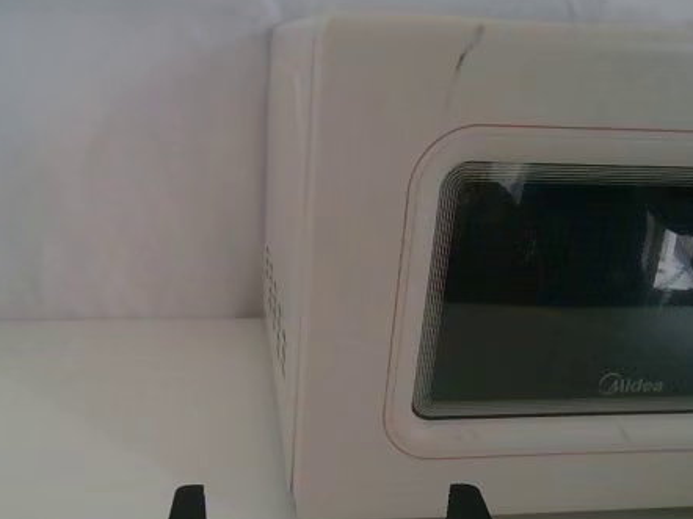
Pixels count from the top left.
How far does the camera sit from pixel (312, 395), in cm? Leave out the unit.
28.3

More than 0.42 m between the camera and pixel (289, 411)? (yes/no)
No.

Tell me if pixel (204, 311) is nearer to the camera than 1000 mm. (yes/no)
Yes.

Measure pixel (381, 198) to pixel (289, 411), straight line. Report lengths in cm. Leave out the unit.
13.1

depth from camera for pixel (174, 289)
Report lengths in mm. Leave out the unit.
556

